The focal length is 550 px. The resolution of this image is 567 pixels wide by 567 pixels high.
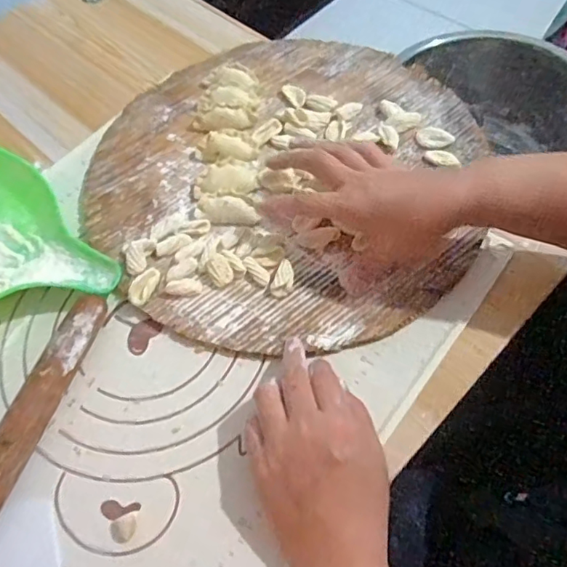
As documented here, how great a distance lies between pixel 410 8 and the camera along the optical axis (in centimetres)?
154.0

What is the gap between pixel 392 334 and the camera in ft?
1.380

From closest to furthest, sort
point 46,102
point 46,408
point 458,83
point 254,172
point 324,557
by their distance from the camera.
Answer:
point 324,557 → point 46,408 → point 254,172 → point 46,102 → point 458,83

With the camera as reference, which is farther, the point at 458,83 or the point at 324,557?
the point at 458,83

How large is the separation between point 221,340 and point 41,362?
133mm

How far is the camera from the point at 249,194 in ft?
1.580

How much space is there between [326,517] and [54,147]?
0.444 metres

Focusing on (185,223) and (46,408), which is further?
(185,223)

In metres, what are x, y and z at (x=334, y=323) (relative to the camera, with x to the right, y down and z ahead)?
(0.040, 0.031, 0.423)

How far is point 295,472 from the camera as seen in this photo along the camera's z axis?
0.335 m

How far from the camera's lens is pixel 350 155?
0.429m

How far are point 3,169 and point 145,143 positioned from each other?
12.7 cm

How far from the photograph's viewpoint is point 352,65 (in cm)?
56.5

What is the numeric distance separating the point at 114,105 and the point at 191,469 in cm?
39.5

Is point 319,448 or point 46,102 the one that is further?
point 46,102

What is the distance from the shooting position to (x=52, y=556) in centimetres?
36.2

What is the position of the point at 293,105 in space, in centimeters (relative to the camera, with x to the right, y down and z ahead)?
(1.0, -17.5, 53.8)

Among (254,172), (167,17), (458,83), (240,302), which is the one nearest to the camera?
(240,302)

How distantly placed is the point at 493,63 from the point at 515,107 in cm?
7.3

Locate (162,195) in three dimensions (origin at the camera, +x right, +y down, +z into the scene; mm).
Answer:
(-109, -79, 495)

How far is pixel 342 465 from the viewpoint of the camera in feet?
1.078

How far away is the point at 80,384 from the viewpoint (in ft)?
1.378

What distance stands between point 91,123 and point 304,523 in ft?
1.483
